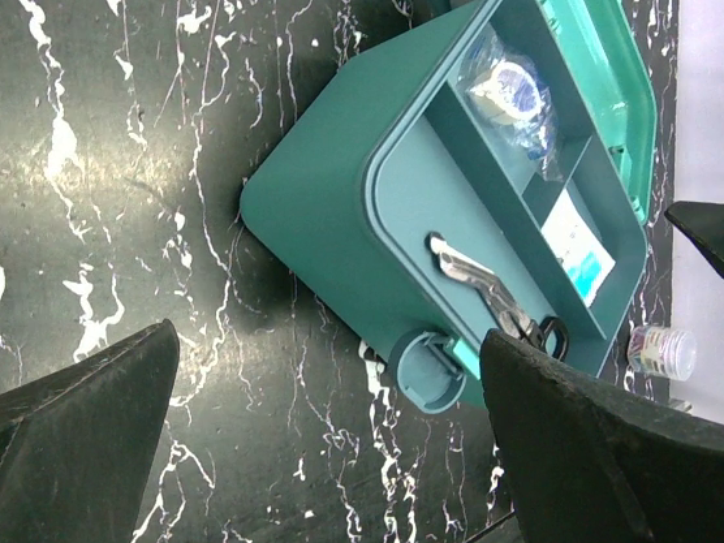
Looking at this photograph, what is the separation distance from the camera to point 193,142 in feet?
0.92

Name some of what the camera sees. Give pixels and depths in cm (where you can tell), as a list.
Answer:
- bagged roll (511,93): 26.5 cm
- small clear bottle (663,350)
- blue-and-white packet (576,249): 33.4 cm
- latch (426,370): 26.0 cm

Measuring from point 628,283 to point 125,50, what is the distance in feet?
1.11

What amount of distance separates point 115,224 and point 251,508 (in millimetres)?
195

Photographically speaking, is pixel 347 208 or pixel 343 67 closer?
pixel 347 208

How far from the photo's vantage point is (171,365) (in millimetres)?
143

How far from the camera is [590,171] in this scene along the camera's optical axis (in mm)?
332

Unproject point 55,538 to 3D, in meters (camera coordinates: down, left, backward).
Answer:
(0.045, 0.052, -0.083)

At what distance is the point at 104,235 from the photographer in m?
0.25

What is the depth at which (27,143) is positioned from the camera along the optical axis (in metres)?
0.23

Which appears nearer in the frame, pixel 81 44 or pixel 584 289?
pixel 81 44

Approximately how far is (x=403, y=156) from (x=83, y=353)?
7.38 inches

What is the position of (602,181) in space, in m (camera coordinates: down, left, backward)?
(-0.058, -0.155, -0.337)

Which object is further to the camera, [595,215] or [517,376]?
[595,215]

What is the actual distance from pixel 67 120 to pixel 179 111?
2.26 inches

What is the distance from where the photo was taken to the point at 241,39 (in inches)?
11.55

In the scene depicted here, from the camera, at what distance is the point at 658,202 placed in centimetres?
66.3

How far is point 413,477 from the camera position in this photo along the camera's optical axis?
0.41 meters
